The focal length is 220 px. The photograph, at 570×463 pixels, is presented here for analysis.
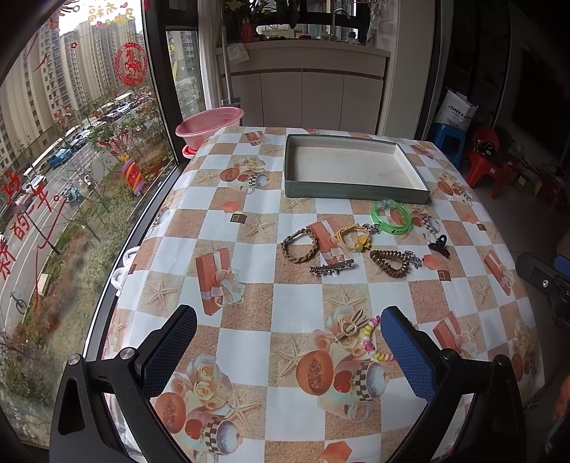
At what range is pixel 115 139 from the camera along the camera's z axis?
25.44 inches

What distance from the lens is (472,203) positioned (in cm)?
38.3

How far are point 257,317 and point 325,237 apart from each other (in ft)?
0.520

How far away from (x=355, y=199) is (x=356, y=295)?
19.4 centimetres

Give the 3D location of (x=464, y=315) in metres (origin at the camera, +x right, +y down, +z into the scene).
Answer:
(0.263, 0.106, 0.235)

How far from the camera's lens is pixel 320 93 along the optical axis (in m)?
1.260

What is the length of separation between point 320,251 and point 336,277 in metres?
0.048

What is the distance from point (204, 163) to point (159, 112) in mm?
887

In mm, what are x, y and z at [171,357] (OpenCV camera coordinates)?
(-50, 49, 77)

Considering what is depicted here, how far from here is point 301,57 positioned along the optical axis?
1.052 meters

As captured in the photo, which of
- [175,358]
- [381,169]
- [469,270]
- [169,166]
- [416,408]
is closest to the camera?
[175,358]

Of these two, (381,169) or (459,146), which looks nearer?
(381,169)

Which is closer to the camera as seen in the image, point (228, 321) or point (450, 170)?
point (228, 321)

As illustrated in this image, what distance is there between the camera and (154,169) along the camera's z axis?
0.981m

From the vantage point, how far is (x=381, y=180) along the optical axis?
42.4 cm

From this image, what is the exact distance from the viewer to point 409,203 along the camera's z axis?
0.385 meters

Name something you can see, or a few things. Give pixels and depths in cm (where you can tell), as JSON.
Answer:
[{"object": "shallow grey-green tray", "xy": [356, 193], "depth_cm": 37.6}, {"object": "pastel coil bracelet", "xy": [372, 338]}, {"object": "brown coil tie", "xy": [389, 263]}, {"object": "pink basin", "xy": [209, 125]}, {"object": "gold clip", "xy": [351, 326], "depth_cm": 24.1}, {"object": "silver clip", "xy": [332, 267], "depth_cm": 28.8}]

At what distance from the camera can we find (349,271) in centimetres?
29.4
